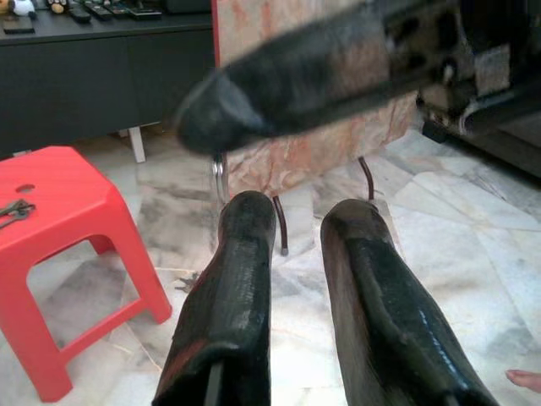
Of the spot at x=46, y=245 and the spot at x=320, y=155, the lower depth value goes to the spot at x=46, y=245.
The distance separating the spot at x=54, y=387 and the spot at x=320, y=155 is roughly 89 cm.
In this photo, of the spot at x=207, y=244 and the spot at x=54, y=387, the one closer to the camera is the spot at x=54, y=387.
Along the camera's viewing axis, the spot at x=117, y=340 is 87 cm out.
